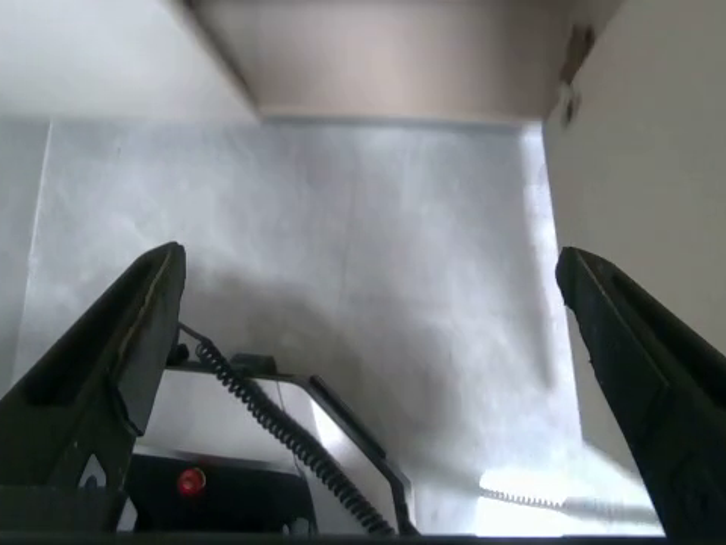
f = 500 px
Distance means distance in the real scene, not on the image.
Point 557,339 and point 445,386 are 165mm apart.
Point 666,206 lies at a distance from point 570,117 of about 209mm.
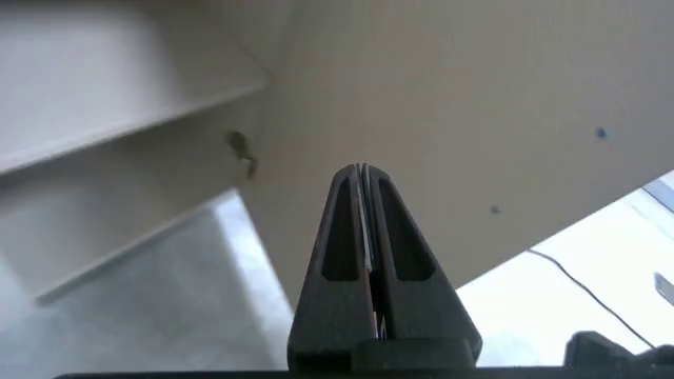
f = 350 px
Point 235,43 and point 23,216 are 412mm apart.
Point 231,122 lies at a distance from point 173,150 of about 159mm.
